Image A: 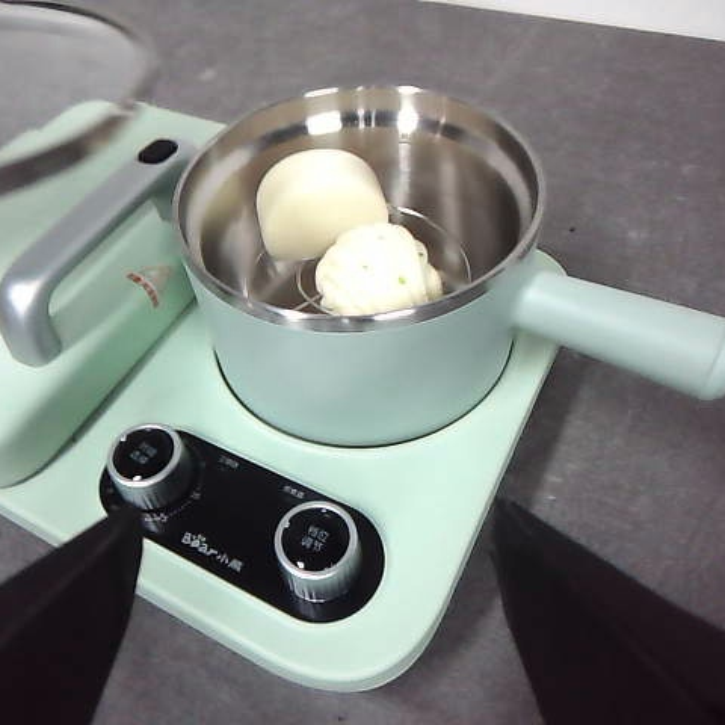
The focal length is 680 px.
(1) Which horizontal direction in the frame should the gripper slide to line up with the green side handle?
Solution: right
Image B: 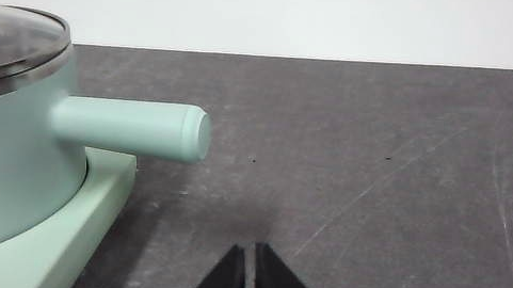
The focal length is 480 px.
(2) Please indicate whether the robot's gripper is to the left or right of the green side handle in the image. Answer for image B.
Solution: right
